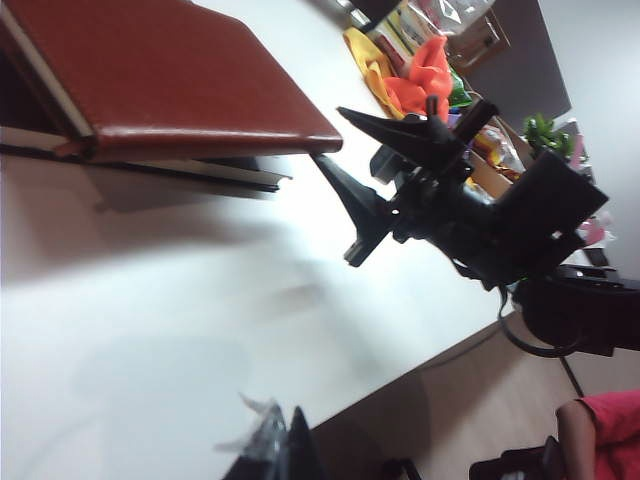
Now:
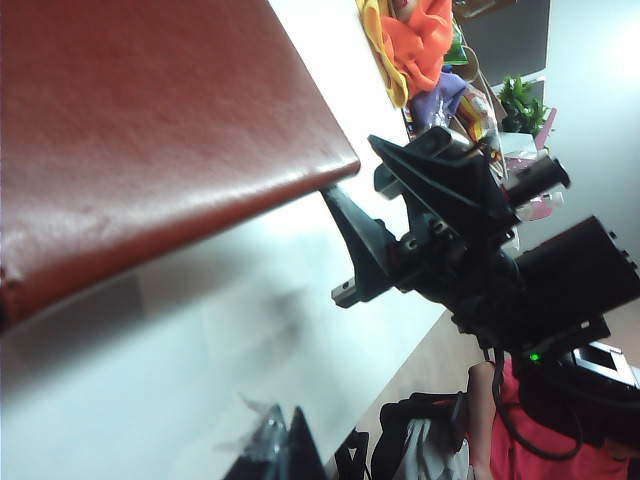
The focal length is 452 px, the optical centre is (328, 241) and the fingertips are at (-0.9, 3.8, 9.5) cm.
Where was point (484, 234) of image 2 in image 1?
[437, 160]
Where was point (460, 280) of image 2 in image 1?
[434, 210]
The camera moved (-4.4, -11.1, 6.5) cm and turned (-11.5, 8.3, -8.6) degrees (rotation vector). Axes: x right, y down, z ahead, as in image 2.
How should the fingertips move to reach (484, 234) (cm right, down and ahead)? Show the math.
In image 1: (437, 160)
Lens distortion: small
With the camera's turn undone = (437, 160) rotated by (11.5, -8.3, 8.6) degrees = (392, 79)
Parallax in y = 79 - 234 = -155 px
Pixels from centre = 79 - 241 = -162 px
Depth = (focal length × move down - pixels from centre × move ahead) / parallax = (452 × (-11.1) - (-162) × 6.5) / (-155) = (-5017.2 - (-1053)) / (-155) = -3964.2 / (-155) = 25.6 cm
Right of the camera = (x - centre x) × depth / focal length = (484 - 328) × 25.6 / 452 = 8.8 cm
Down from the camera = (y - centre y) × depth / focal length = (234 - 241) × 25.6 / 452 = -0.4 cm
From the fingertips = (right, down, depth) - fingertips = (8.8, -0.4, 25.6) - (-0.9, 3.8, 9.5) = (9.7, -4.2, 16.1) cm
Would the fingertips close on that exact spot? no
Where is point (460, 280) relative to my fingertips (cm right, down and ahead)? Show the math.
In image 1: (434, 210)
Lens distortion: small
With the camera's turn undone = (434, 210) rotated by (11.5, -8.3, 8.6) degrees = (379, 130)
Parallax in y = 130 - 280 = -150 px
Pixels from centre = 130 - 241 = -111 px
Depth = (focal length × move down - pixels from centre × move ahead) / parallax = (452 × (-11.1) - (-111) × 6.5) / (-150) = (-5017.2 - (-721.5)) / (-150) = -4295.7 / (-150) = 28.6 cm
Right of the camera = (x - centre x) × depth / focal length = (460 - 328) × 28.6 / 452 = 8.4 cm
Down from the camera = (y - centre y) × depth / focal length = (280 - 241) × 28.6 / 452 = 2.5 cm
From the fingertips = (right, down, depth) - fingertips = (8.4, 2.5, 28.6) - (-0.9, 3.8, 9.5) = (9.3, -1.3, 19.1) cm
Would the fingertips close on that exact spot? no
